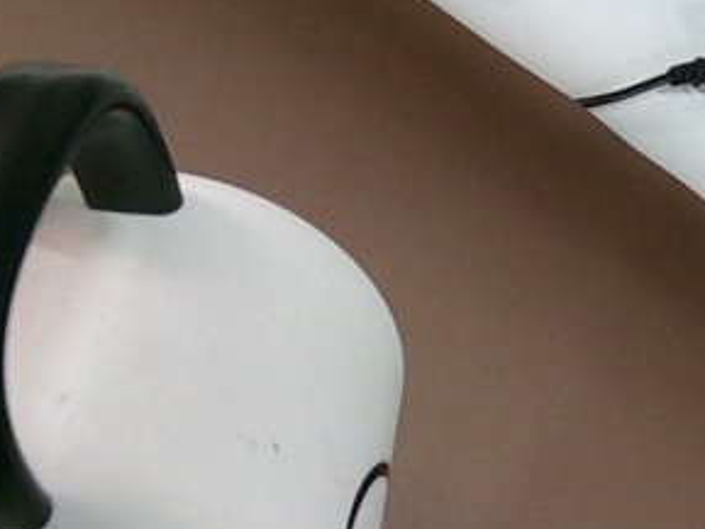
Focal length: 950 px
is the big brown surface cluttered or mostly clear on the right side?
mostly clear
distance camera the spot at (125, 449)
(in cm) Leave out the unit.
11.9
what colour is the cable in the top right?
The cable is black.
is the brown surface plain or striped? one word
plain
